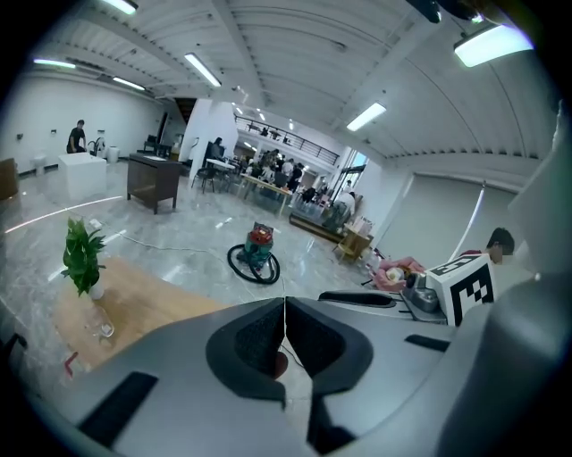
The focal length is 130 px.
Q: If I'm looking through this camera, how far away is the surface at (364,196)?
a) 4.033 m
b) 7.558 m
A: a
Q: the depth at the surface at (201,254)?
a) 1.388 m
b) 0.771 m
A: a
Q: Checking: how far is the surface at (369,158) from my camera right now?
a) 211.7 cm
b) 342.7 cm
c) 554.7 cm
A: b
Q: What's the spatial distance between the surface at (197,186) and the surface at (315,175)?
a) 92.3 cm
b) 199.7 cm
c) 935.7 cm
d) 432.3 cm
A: d
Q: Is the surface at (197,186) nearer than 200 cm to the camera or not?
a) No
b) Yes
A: a
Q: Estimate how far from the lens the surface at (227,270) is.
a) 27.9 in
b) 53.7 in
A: b
